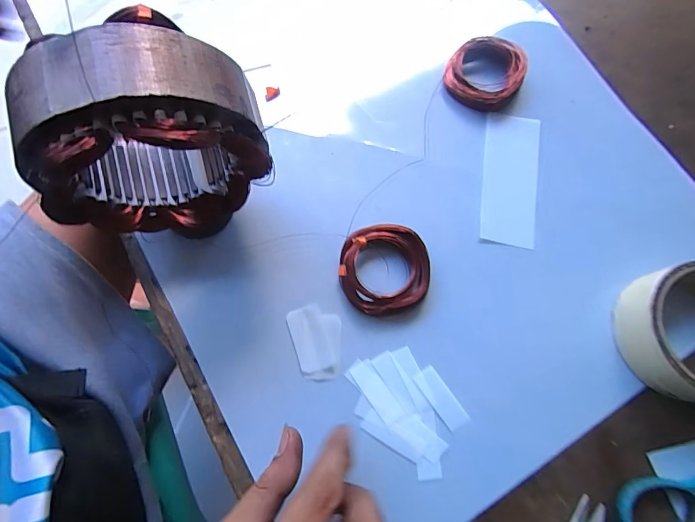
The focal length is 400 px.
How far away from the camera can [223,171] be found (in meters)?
0.25

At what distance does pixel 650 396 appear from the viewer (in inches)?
10.73

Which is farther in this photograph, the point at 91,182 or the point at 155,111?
the point at 91,182

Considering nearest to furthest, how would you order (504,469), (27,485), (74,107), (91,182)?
(74,107), (91,182), (504,469), (27,485)

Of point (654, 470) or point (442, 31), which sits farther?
point (442, 31)

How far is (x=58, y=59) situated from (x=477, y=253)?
10.52 inches

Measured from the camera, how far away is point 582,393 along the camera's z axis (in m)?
0.27

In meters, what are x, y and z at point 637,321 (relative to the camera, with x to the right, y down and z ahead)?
(0.191, 0.040, 0.261)

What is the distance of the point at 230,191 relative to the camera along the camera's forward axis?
0.843ft

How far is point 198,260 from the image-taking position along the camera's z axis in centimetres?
28.5

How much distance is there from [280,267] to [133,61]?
0.15m

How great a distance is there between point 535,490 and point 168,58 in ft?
1.05

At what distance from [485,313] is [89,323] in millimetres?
405

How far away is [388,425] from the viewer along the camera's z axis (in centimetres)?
26.1

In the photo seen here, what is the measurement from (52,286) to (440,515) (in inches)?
16.51

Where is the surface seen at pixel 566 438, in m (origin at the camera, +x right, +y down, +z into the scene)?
(0.145, 0.117, 0.263)

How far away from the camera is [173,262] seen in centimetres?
28.7

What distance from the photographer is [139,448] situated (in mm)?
424

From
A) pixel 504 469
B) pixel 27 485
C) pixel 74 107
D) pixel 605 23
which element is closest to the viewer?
pixel 74 107

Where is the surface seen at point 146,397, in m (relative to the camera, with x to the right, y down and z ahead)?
(-0.230, 0.156, 0.454)

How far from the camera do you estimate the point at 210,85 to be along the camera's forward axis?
0.18m

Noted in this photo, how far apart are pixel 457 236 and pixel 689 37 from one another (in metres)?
0.30

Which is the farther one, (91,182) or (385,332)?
(385,332)
